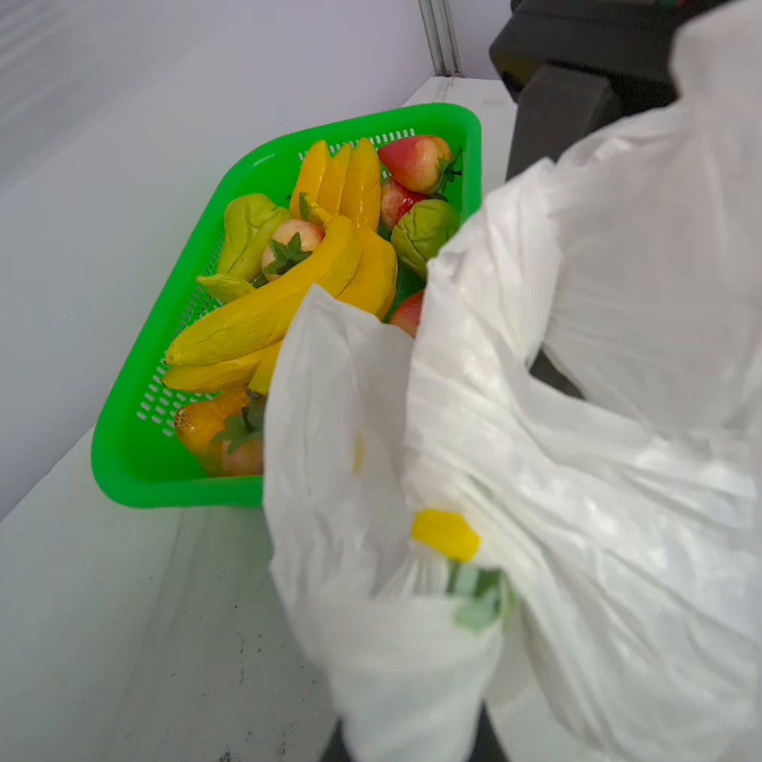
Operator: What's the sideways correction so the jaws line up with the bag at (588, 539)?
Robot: My estimate is 27 millimetres to the right.
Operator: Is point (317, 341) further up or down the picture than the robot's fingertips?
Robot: In the picture, point (317, 341) appears further up.
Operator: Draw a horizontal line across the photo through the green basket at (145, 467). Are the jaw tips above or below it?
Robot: The jaw tips appear below the green basket at (145, 467) in the photo.
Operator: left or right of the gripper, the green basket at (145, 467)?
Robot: Hmm, left.
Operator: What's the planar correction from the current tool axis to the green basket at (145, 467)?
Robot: It's 178 millimetres to the left and 146 millimetres down in the gripper's frame.
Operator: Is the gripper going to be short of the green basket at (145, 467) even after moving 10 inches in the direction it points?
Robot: Nope.
